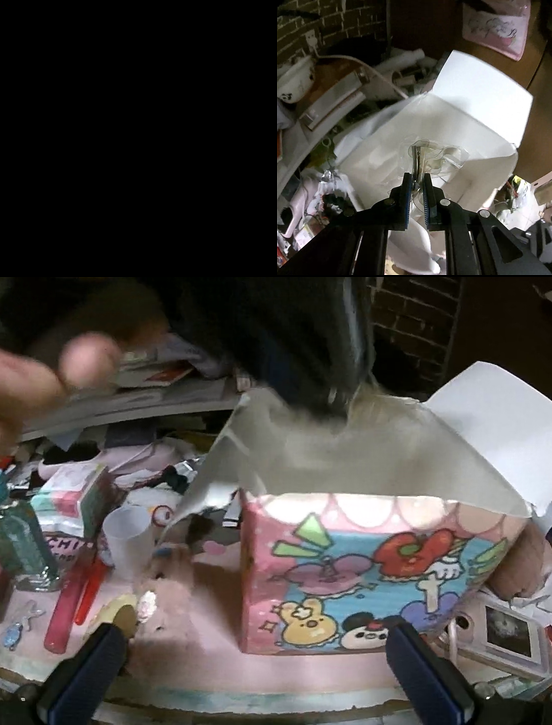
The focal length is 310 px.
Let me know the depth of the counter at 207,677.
about 7.1 inches
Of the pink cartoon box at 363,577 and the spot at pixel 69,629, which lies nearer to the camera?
the pink cartoon box at 363,577
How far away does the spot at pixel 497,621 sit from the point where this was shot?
about 9.0 inches
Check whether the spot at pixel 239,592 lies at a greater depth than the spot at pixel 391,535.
yep
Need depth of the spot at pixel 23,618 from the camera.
about 7.2 inches
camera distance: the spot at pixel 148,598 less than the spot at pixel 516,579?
yep
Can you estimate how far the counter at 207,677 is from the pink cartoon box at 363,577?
about 5.0 inches
